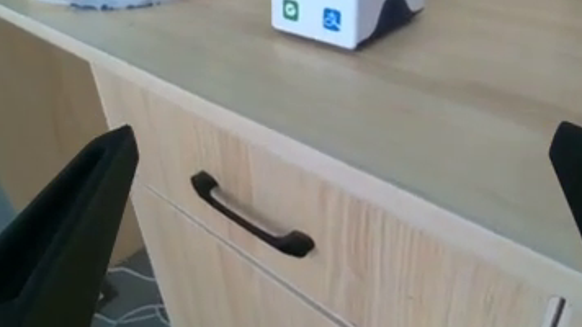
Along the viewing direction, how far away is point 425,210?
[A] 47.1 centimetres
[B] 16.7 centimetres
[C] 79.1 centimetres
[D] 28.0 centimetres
D
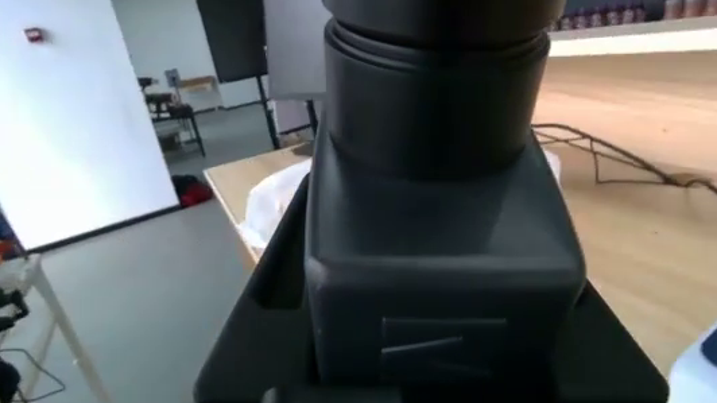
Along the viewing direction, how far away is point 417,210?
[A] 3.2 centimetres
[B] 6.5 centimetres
B
